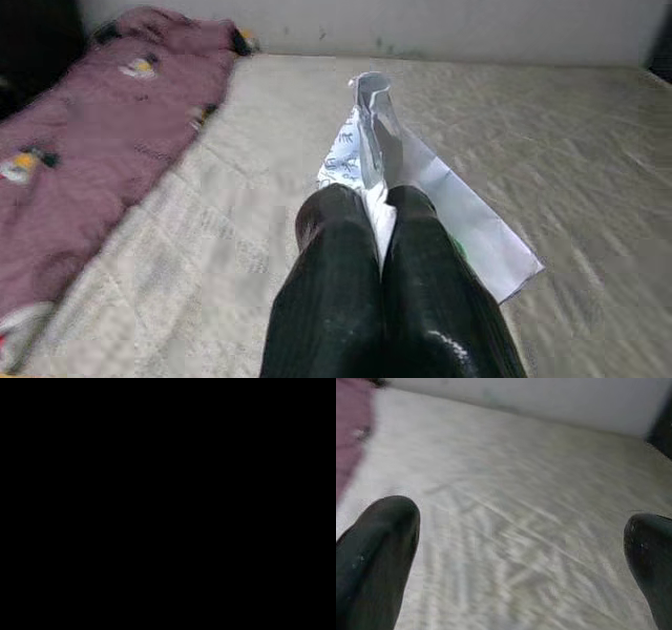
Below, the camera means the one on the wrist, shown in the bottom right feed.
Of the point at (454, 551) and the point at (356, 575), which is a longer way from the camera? point at (454, 551)
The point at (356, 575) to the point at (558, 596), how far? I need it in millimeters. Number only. 571
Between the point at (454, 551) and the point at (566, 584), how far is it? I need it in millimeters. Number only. 221
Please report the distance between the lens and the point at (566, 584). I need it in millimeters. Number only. 631
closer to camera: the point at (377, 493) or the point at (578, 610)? point at (578, 610)
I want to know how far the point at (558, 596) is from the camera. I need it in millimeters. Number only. 599
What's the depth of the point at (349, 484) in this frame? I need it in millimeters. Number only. 687
